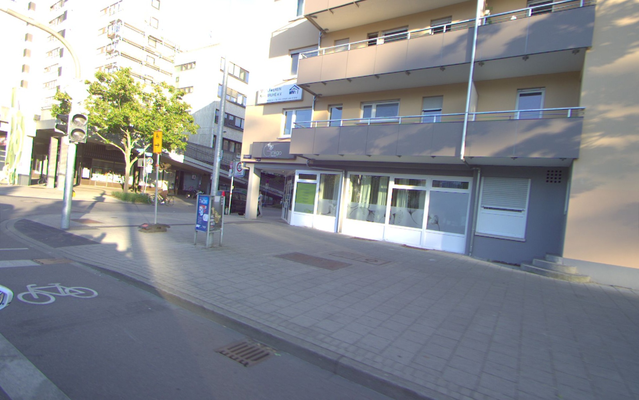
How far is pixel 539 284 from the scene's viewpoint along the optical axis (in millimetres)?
7469

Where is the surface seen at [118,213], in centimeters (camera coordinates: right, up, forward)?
(-992, -19, 1612)

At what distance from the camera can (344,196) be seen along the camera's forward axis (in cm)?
1409

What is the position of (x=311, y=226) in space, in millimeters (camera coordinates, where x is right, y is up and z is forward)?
(-447, -786, 15033)

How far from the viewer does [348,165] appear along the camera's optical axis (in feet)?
45.6

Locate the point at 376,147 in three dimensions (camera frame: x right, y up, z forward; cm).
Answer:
(195, 205, 1144)

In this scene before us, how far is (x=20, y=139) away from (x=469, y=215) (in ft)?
115

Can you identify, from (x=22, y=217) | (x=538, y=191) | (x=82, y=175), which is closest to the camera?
(x=538, y=191)

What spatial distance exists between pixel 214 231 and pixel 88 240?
9.83ft

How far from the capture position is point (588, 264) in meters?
8.33

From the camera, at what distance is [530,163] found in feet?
32.2

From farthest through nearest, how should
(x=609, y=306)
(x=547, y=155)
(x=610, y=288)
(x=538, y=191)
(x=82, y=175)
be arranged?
(x=82, y=175), (x=538, y=191), (x=547, y=155), (x=610, y=288), (x=609, y=306)

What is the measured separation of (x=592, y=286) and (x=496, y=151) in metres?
3.96

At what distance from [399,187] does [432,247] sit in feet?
8.18

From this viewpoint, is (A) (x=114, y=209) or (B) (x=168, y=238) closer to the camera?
(B) (x=168, y=238)

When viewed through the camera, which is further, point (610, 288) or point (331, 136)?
point (331, 136)

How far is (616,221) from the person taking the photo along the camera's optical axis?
8.07 meters

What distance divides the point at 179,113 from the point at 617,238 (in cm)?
3130

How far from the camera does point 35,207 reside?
14264mm

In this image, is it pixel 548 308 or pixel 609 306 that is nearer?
pixel 548 308

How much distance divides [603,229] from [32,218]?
1701 cm

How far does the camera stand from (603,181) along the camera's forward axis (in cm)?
822

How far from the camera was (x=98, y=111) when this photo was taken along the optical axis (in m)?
24.6
